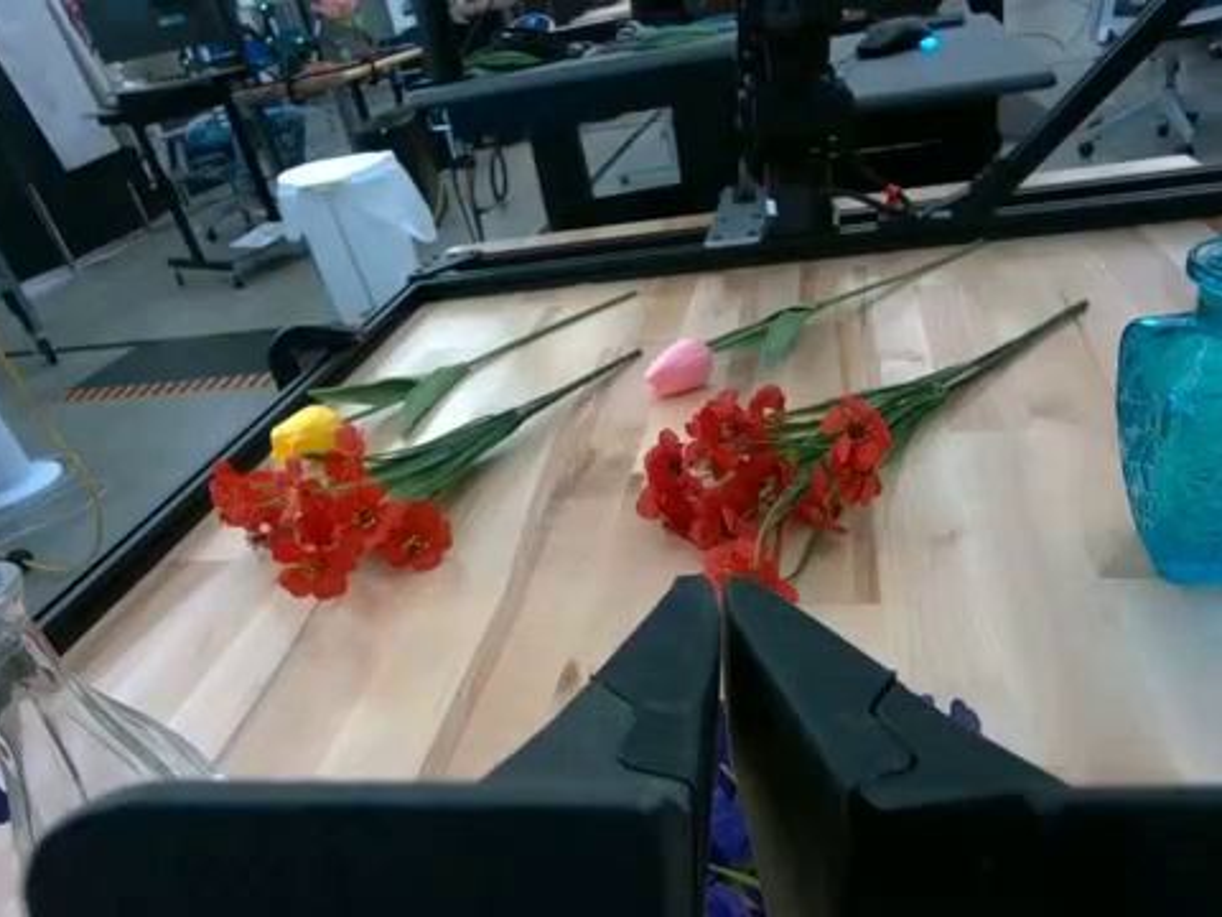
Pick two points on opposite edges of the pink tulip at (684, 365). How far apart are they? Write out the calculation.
Physical size ≈ 4.5 cm
Edge pixels: (650, 383), (712, 352)
Size in pixels = √((712 - 650)² + (383 - 352)²) = 69 px
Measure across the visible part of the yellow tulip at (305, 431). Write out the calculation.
Physical size ≈ 4.7 cm
Edge pixels: (270, 443), (343, 420)
Size in pixels = √((343 - 270)² + (443 - 420)²) = 77 px
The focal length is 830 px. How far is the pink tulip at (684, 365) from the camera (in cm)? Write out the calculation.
Depth = focal length · physical size / size in pixels = 830 · 4.5 / 69 = 54.1 cm
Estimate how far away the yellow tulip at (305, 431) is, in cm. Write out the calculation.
Depth = focal length · physical size / size in pixels = 830 · 4.7 / 77 = 50.7 cm
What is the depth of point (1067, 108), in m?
0.617
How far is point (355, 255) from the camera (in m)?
3.210
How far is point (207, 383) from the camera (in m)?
3.071
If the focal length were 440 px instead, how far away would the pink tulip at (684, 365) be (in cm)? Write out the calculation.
Depth = focal length · physical size / size in pixels = 440 · 4.5 / 69 = 28.7 cm
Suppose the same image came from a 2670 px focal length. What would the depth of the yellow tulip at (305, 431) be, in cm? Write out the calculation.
Depth = focal length · physical size / size in pixels = 2670 · 4.7 / 77 = 163.0 cm
